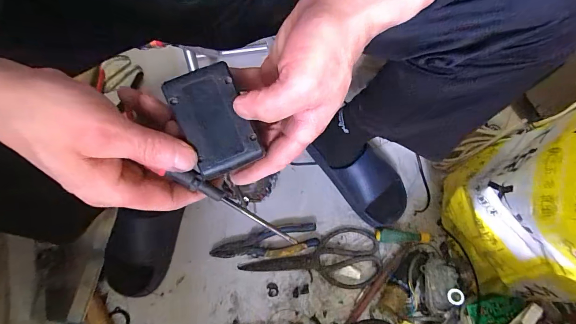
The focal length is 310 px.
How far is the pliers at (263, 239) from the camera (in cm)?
59.5
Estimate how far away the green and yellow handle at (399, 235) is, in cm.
59.1
